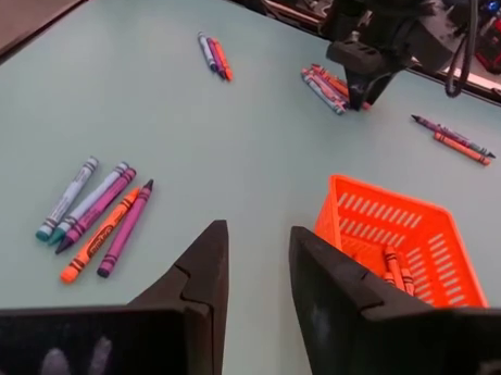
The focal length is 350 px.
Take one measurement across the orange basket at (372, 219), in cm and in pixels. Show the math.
Actual size ≈ 12.0 cm
Edge pixels: (327, 195), (476, 279)
Size in the image = √((476 − 327)² + (279 − 195)²) = 171 px
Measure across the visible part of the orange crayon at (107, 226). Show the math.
Actual size ≈ 8.9 cm
Edge pixels: (63, 281), (139, 188)
Size in the image = √((139 − 63)² + (281 − 188)²) = 120 px
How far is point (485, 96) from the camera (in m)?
0.638
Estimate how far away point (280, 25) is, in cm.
58.5
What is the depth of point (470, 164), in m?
0.472
